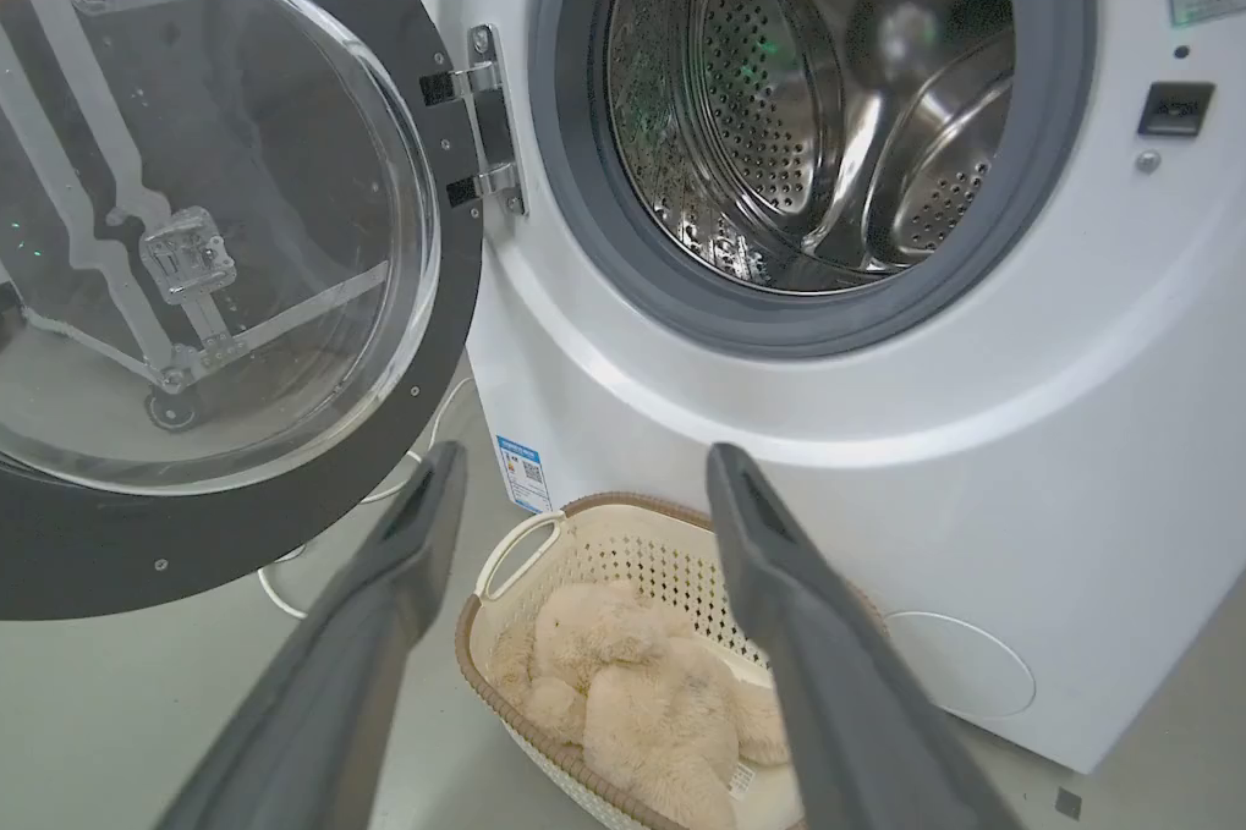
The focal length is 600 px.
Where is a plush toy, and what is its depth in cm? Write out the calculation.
Pixel: (613, 677)
Endpoints: (538, 614), (733, 767)
Span in the image = sqrt((733 - 538)^2 + (767 - 614)^2) = 248 px
Physical span ≈ 19.6 cm
Distance from the camera = focal length * physical span / span in the image = 600 * 19.6 / 248 = 47.4 cm
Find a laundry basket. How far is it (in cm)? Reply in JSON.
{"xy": [624, 537], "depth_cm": 59.2}
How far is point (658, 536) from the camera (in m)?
0.573
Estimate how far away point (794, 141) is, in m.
0.650
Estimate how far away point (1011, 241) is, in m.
0.307
